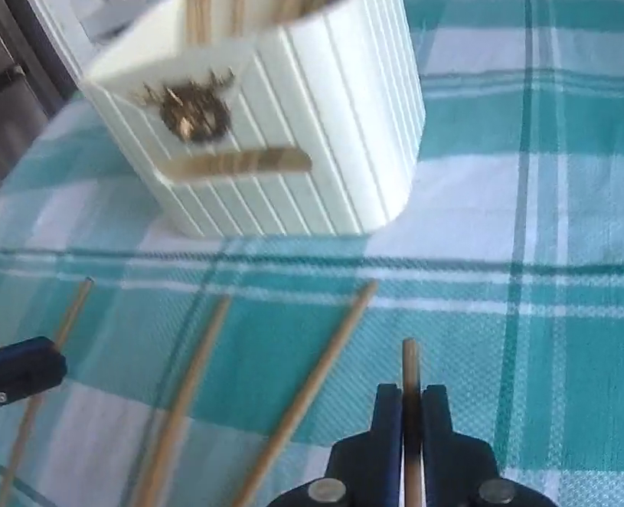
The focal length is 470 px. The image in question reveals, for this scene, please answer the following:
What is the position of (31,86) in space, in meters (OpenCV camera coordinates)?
(-0.643, -0.363, 0.864)

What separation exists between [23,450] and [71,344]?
8.1 cm

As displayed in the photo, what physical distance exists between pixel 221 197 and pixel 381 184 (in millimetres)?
88

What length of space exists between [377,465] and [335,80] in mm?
150

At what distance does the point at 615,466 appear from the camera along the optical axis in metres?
0.138

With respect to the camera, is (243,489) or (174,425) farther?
(174,425)

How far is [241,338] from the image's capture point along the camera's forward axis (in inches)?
9.38

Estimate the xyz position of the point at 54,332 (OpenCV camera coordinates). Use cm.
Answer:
(-18.8, 5.3, 30.0)

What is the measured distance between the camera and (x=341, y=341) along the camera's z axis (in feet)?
0.709

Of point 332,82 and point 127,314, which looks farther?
point 127,314

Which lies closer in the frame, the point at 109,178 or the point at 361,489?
the point at 361,489

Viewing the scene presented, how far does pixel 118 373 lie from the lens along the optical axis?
9.98 inches

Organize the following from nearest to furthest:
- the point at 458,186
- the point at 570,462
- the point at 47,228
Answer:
the point at 570,462 → the point at 458,186 → the point at 47,228

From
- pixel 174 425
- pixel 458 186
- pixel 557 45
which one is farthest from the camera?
pixel 557 45

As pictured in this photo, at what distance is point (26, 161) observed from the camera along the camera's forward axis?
1.745 feet

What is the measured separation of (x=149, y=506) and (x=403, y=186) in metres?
0.211

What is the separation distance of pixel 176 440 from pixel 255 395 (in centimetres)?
4.9

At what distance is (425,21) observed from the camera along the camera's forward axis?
0.388 meters

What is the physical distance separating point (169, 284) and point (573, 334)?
226 millimetres

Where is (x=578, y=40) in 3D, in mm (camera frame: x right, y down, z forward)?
(205, -176, 306)

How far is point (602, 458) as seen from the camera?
142mm

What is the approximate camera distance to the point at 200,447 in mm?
208

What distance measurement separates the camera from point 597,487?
13.6 centimetres
